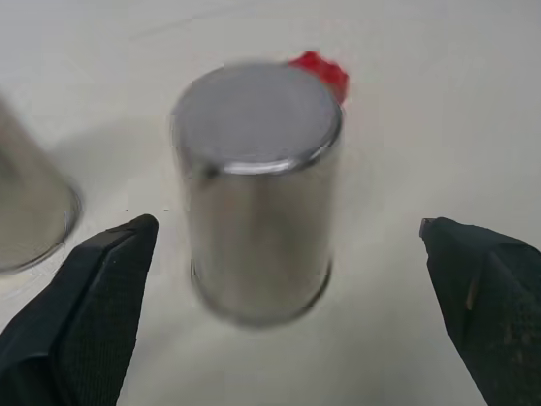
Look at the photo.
please estimate depth for the spot at 62,272
Answer: 67 millimeters
From the camera's point of view, which is nearer: the spot at 238,349 or the spot at 473,266?
Answer: the spot at 473,266
What's the camera's distance to the spot at 203,131?
Answer: 101 millimeters
The spot at 489,338 or the spot at 205,140, which one's closer?
Answer: the spot at 489,338
How far does the spot at 530,253 lie from the point of view of this shot?
Answer: 71 millimeters
